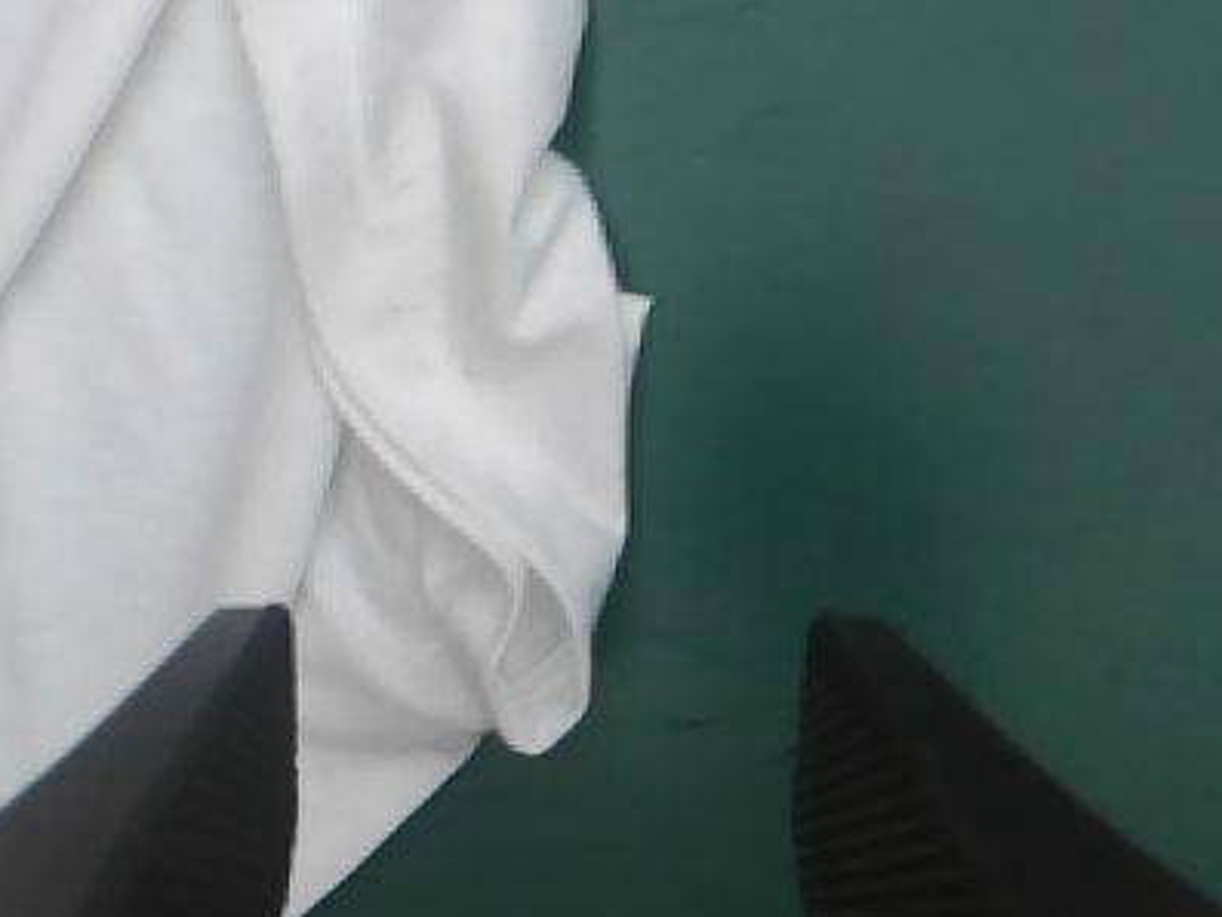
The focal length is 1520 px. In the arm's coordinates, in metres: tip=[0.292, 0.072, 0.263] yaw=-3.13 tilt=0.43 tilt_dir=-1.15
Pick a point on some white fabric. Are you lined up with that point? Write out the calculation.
White fabric: at (78, 250)
Where the gripper would land: (698, 514)
Error right in the image ~ -0.125 m
Error up in the image ~ 0.050 m
Image right, in the arm's axes = (cos(yaw), sin(yaw)) = (cos(-3.13), sin(-3.13)) = (-1.000, -0.012)
Image up, in the arm's axes = (-sin(yaw), cos(yaw)) = (0.012, -1.000)
Move = error right * image right + error up * image up = -0.125 * (-1.000, -0.012) + 0.050 * (0.012, -1.000) = (0.126, -0.049) m
Target = tip + move = (0.292, 0.072) + (0.126, -0.049) = (0.418, 0.023) m
Distance to move = sqrt(0.126**2 + (-0.049)**2) = 0.135 m
Lined up (within 0.02 m)? 0.135 >= 0.02, so no
